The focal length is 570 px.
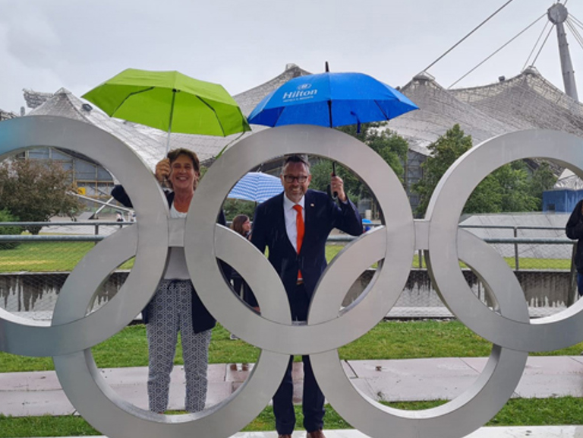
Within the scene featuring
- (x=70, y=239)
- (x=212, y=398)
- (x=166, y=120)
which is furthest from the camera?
(x=70, y=239)

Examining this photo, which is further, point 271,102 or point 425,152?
point 425,152

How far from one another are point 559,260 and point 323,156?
16.0 metres

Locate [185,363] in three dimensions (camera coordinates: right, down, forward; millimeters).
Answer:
(-687, 938, 3750)

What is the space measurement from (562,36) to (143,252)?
154ft

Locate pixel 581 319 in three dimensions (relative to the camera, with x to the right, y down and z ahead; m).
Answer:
(1.91, 0.66, 3.67)

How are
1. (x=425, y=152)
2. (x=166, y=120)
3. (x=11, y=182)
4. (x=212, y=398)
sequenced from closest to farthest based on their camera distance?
(x=166, y=120) < (x=212, y=398) < (x=11, y=182) < (x=425, y=152)

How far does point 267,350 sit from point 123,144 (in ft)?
4.96

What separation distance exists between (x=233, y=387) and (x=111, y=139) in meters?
2.85

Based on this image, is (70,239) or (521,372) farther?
(70,239)

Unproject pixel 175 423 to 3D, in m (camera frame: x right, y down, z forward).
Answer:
(-0.70, 1.24, 3.50)

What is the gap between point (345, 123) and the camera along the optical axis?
397 centimetres

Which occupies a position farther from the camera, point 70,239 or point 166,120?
point 70,239

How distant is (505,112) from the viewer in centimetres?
7382

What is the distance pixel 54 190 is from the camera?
30405 mm

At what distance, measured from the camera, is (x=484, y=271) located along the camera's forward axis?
353cm

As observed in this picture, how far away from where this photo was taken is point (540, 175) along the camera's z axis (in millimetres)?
49588

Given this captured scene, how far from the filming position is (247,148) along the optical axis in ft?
11.2

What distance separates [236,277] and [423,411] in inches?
97.5

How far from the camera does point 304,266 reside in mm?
3695

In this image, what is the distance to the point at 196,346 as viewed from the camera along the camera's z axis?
12.1ft

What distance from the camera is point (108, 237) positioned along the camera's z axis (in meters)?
3.46

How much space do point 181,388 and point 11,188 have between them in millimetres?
27516
